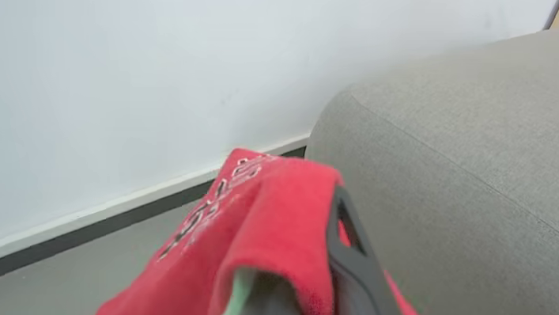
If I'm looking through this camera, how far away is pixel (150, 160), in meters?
0.705 m.

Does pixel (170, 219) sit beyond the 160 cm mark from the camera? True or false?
False.

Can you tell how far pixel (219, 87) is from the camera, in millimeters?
710 mm.

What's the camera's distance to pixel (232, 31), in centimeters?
66.4 cm.

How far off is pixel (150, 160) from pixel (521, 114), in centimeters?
59.4 cm.

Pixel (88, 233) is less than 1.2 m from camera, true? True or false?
True.

